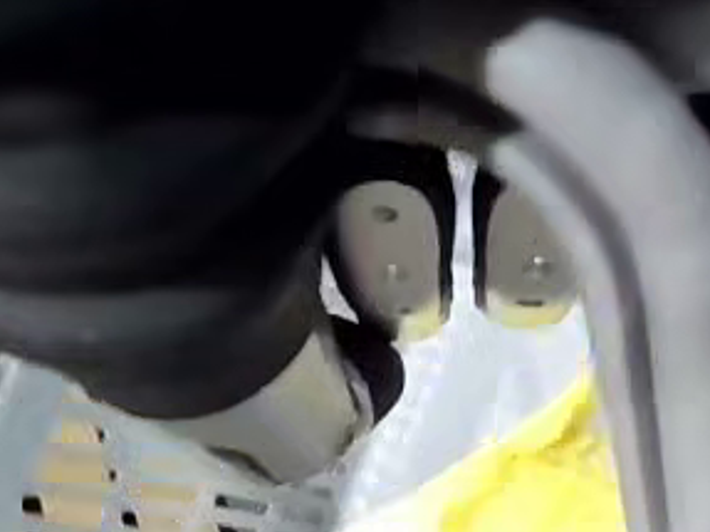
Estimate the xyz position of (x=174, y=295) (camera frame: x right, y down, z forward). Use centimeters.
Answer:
(-1.7, 0.3, 7.1)

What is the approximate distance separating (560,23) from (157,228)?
0.038 metres

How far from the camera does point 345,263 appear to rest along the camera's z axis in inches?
3.85

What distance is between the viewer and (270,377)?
0.289 ft

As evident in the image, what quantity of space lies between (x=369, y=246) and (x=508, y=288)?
2.0 cm

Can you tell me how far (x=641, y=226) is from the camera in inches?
2.54

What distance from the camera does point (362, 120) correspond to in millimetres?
71

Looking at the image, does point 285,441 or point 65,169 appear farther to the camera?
point 285,441

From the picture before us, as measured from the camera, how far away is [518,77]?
6.5 cm

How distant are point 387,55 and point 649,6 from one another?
0.023 m

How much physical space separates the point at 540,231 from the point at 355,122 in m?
0.031

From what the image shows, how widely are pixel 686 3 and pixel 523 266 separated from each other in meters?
0.038

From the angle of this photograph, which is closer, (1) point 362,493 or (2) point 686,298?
(2) point 686,298

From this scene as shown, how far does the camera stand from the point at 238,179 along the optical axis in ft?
0.213

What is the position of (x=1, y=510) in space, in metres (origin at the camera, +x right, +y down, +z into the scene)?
(-0.126, 0.087, 0.264)

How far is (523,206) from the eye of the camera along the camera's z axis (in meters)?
0.087

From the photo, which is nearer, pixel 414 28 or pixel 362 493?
pixel 414 28

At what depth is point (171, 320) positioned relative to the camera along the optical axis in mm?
73

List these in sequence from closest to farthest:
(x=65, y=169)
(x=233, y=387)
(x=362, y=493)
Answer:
(x=65, y=169)
(x=233, y=387)
(x=362, y=493)

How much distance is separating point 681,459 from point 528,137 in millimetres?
34

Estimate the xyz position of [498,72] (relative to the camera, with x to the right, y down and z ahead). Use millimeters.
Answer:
(12, -16, 65)

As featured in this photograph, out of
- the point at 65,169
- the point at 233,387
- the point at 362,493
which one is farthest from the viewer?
the point at 362,493

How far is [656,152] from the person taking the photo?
0.063 meters
